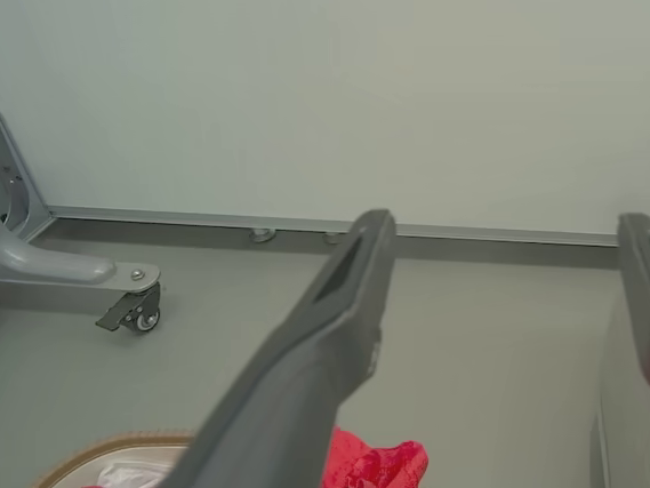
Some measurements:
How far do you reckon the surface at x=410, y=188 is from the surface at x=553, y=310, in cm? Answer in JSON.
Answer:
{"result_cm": 24.7}
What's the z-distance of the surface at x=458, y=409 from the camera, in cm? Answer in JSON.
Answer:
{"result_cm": 62.4}
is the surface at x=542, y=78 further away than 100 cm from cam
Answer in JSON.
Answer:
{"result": false}
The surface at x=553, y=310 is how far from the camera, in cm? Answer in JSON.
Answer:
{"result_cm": 69.7}
